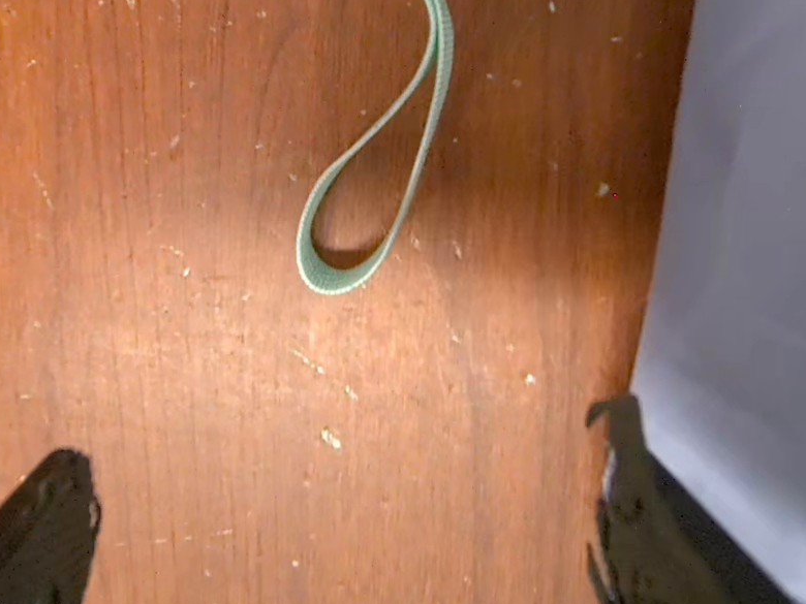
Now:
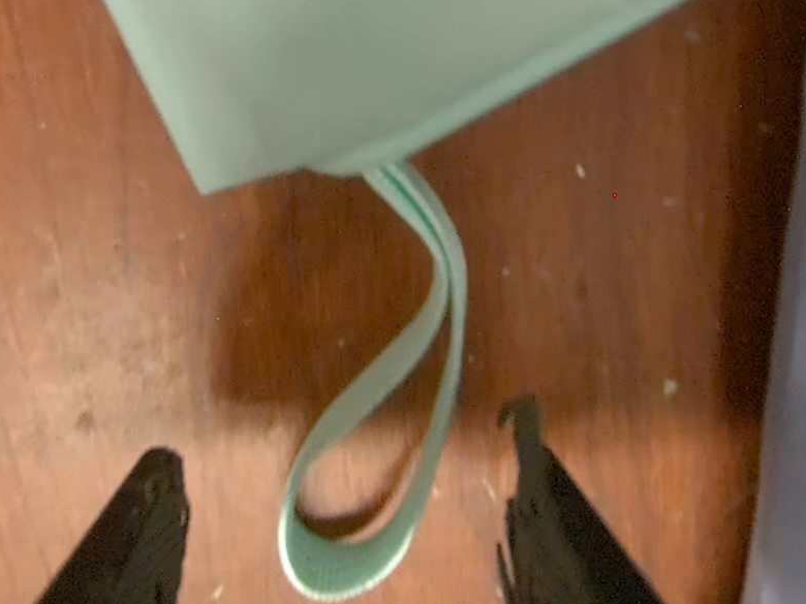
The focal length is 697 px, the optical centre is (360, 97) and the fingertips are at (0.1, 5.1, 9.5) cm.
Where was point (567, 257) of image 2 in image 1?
[535, 72]
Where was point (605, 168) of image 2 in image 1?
[570, 7]
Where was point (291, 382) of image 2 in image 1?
[323, 137]
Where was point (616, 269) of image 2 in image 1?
[570, 87]
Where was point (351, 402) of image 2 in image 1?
[358, 147]
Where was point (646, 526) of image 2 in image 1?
[575, 301]
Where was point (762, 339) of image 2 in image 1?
[668, 146]
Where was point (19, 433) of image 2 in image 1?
[131, 145]
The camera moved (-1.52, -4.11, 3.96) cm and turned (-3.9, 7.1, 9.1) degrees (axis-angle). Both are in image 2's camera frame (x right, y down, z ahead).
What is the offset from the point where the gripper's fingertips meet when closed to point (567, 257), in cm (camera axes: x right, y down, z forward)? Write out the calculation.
Same point in image 1: (535, 72)
Lens distortion: small
Corrected for the turn = (535, 72) rotated by (3.9, -7.1, -9.1) degrees = (437, 5)
Disparity in y = 5 - 257 = -252 px
Pixels from centre = 5 - 97 = -92 px
Depth = (focal length × move down - pixels from centre × move ahead) / disparity = (697 × (-4.11) - (-92) × 3.96) / (-252) = (-2864.67 - (-364.32)) / (-252) = -2500.35 / (-252) = 9.9 cm
Right of the camera ≈ 3.0 cm
Down from the camera ≈ 2.1 cm
Offset = (right, down, depth) - fingertips = (3.0, 2.1, 9.9) - (0.1, 5.1, 9.5) = (2.9, -3.0, 0.4) cm
Is that point where the fingertips would close? no
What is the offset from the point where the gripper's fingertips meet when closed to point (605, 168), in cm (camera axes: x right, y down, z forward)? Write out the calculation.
Same point in image 1: (570, 7)
Lens distortion: small
Corrected for the turn = (570, 7) rotated by (3.9, -7.1, -9.1) degrees = (461, -63)
Disparity in y = -63 - 168 = -231 px
Pixels from centre = -63 - 97 = -160 px
Depth = (focal length × move down - pixels from centre × move ahead) / disparity = (697 × (-4.11) - (-160) × 3.96) / (-231) = (-2864.67 - (-633.6)) / (-231) = -2231.07 / (-231) = 9.7 cm
Right of the camera = (x - centre x) × depth / focal length = (605 - 360) × 9.7 / 697 = 3.4 cm
Down from the camera = (y - centre y) × depth / focal length = (168 - 97) × 9.7 / 697 = 1.0 cm
Offset = (right, down, depth) - fingertips = (3.4, 1.0, 9.7) - (0.1, 5.1, 9.5) = (3.3, -4.1, 0.2) cm
Is that point where the fingertips would close? no
